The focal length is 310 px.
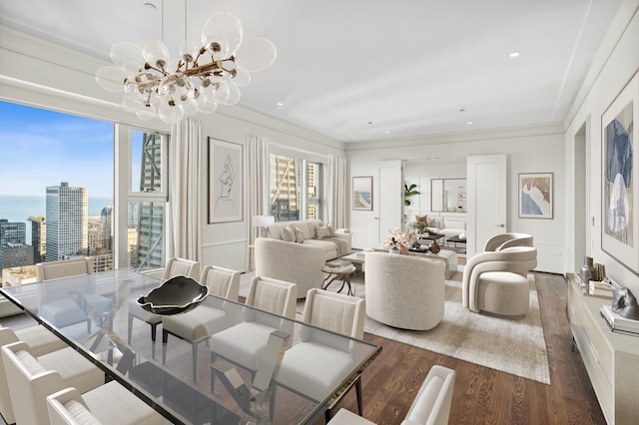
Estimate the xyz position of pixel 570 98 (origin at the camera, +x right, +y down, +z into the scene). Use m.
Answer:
(3.76, -1.71, 4.61)

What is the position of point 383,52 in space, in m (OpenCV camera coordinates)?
(0.68, -1.70, 3.28)

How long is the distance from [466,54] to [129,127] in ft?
13.9

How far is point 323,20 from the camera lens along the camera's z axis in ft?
8.84

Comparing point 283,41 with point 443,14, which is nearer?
point 443,14

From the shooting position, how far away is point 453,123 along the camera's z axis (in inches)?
246

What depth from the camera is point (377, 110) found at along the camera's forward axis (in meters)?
5.43

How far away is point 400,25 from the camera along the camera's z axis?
9.03 ft

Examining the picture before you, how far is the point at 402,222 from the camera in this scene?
311 inches

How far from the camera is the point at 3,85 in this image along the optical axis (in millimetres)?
3100

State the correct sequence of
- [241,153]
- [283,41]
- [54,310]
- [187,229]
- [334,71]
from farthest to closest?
[241,153]
[187,229]
[334,71]
[283,41]
[54,310]

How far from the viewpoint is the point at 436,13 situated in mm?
2564

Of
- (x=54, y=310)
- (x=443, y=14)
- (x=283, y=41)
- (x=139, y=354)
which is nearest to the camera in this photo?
(x=139, y=354)

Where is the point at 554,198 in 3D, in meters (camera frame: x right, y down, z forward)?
(4.62, -0.28, 6.05)

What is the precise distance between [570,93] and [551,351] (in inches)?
145

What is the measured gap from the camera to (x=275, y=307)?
7.18ft

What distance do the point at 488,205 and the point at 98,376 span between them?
22.8 feet

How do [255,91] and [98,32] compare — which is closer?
[98,32]

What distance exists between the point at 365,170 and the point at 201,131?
15.4ft

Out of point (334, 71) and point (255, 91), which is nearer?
point (334, 71)

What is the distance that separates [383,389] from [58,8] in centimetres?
401

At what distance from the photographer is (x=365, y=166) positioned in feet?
27.4

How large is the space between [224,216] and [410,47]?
3712 millimetres
